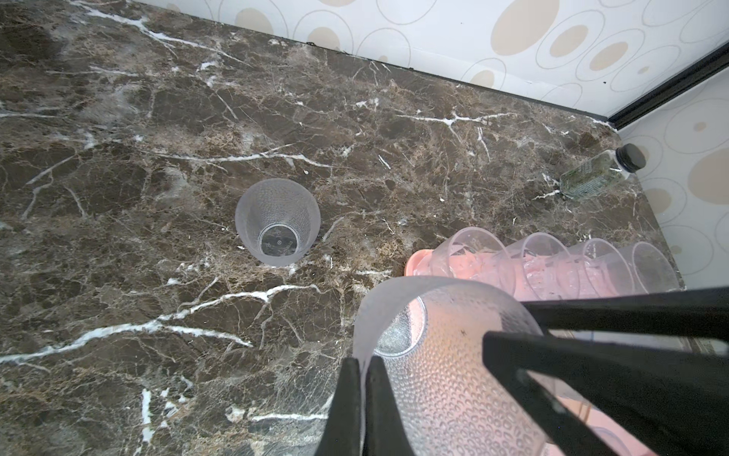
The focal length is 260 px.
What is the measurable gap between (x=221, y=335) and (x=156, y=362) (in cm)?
5.5

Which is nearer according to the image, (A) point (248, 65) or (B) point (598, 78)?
(A) point (248, 65)

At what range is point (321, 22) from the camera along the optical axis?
1.369 ft

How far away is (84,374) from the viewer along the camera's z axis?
8.61 inches

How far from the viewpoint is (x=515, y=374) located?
0.315ft

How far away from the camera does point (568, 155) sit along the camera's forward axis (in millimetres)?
529

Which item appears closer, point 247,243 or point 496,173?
point 247,243

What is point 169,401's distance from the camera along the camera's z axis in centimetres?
23.0

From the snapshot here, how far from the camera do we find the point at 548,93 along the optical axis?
587 millimetres

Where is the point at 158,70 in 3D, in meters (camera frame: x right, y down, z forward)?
(-0.259, -0.188, 0.324)

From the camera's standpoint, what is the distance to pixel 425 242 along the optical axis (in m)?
0.361

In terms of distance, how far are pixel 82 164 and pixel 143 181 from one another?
57 millimetres

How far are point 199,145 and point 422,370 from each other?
1.087 feet

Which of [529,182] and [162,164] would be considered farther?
[529,182]

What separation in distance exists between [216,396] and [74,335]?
13.2 centimetres

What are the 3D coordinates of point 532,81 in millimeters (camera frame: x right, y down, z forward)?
(373, -298, 557)

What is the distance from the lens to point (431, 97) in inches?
18.09
